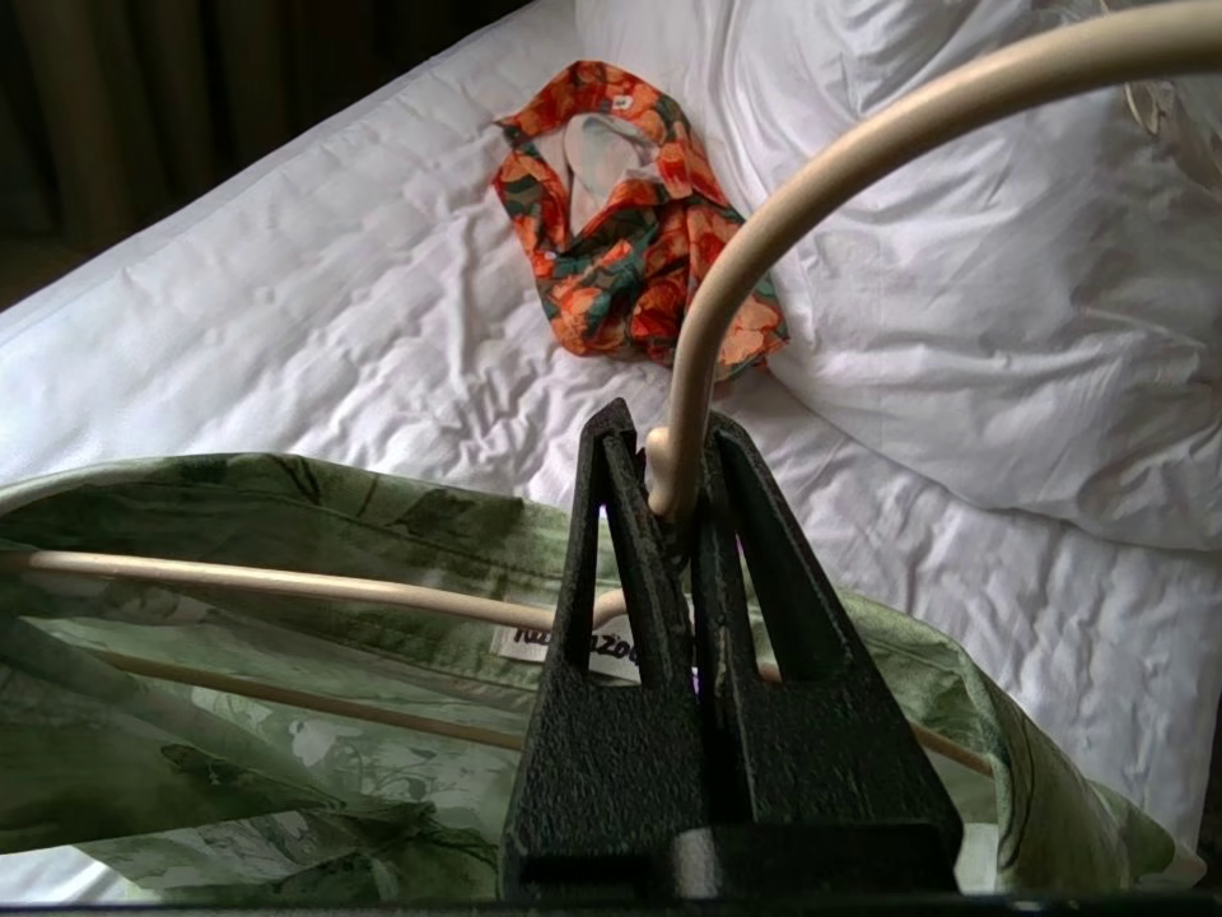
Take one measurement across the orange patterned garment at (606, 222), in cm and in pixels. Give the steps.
Real span ≈ 22.0 cm
Edges: (532, 264), (708, 165)
Span in the image = sqrt((708 - 532)^2 + (264 - 165)^2) = 202 px
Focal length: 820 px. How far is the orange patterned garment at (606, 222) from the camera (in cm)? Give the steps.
Distance from the camera = focal length * real span / span in the image = 820 * 22.0 / 202 = 89.3 cm
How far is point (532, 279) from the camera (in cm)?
89.5
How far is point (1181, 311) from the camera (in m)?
0.788
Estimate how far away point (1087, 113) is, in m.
0.720
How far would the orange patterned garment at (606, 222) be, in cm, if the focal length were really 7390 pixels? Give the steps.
Distance from the camera = focal length * real span / span in the image = 7390 * 22.0 / 202 = 804.9 cm
